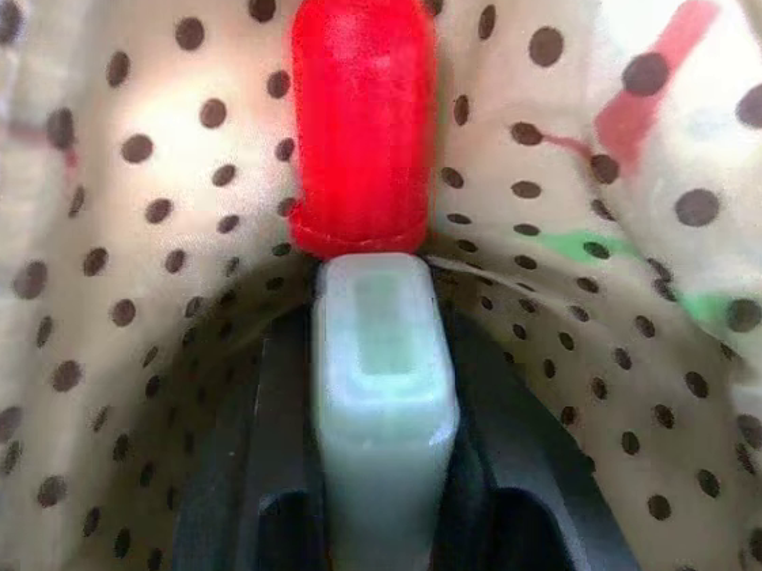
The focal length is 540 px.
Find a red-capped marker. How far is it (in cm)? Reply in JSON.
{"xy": [363, 30], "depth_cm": 6.3}
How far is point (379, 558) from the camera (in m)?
0.07
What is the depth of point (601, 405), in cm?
8.6
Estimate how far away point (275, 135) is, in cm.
7.4
